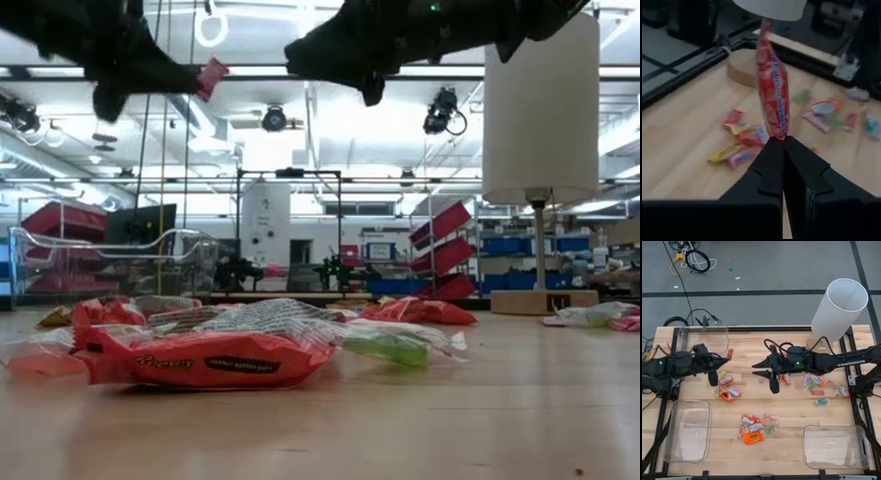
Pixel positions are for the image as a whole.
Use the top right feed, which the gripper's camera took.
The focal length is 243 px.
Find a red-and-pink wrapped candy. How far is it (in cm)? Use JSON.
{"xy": [772, 82], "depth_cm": 10.1}
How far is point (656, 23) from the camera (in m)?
2.69
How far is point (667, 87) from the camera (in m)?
0.50
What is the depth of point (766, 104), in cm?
10.3
